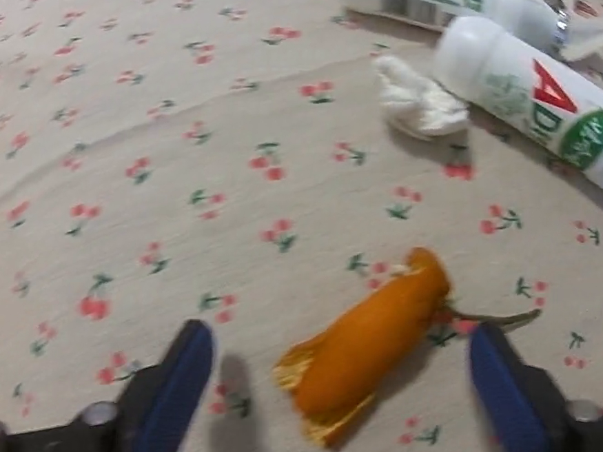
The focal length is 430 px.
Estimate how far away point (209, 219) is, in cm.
15.3
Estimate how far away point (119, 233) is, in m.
0.149
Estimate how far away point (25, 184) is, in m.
0.161
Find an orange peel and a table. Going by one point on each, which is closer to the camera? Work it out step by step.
Orange peel: at (367, 348), depth: about 11.7 cm
Table: at (191, 145), depth: about 16.7 cm
Comparison: 11.7 < 16.7
Closer to the camera: orange peel
